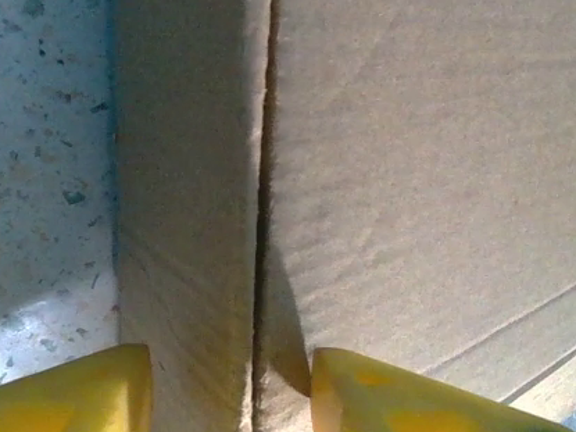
**Would the tool's pointing direction hit within 0.03 metres of the box seen at 387,49?**
no

**By how much should the gripper move forward to bring its tips level with the box seen at 387,49? Give it in m.**
I'd say 0.020 metres.

